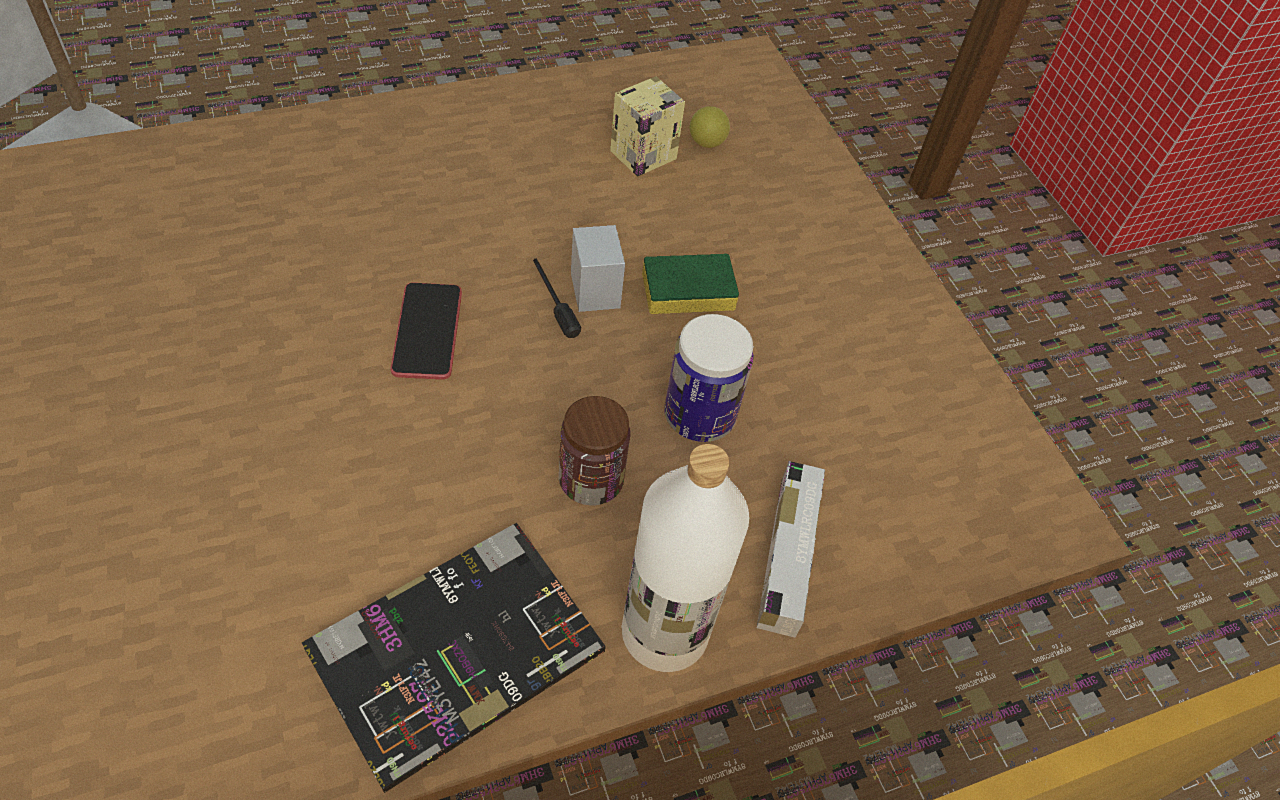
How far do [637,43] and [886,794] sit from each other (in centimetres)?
225.0

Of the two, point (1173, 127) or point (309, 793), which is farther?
point (1173, 127)

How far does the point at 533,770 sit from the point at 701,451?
1243 millimetres

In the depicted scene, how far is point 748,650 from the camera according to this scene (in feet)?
3.36

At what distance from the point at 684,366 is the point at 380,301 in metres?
0.41

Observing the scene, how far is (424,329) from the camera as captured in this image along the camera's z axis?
1219 millimetres

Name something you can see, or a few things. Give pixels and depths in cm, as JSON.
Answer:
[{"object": "jar", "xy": [593, 450], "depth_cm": 102.0}, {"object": "ball", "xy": [709, 127], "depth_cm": 142.6}]

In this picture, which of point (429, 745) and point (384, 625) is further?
point (384, 625)

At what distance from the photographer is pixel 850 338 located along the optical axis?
4.200 ft

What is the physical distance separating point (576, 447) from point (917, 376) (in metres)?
0.47

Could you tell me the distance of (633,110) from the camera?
1.35 metres

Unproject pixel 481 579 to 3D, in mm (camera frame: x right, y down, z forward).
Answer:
(-158, 179, 1029)

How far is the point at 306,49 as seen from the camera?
2981 millimetres

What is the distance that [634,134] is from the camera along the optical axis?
1377 millimetres

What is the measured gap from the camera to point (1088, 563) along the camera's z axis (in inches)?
44.01

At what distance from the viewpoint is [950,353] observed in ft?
4.20

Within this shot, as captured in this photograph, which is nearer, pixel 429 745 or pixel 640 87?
pixel 429 745

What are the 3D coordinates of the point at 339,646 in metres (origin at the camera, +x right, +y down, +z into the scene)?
(-0.284, 0.233, 0.976)
